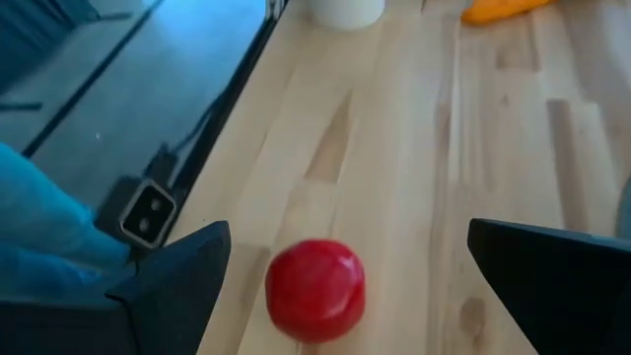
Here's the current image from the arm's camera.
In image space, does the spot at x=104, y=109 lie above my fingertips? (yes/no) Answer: yes
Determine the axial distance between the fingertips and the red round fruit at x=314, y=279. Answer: 6.0 centimeters
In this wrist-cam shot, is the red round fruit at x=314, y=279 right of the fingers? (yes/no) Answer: no
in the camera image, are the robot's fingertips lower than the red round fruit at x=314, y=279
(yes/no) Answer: no
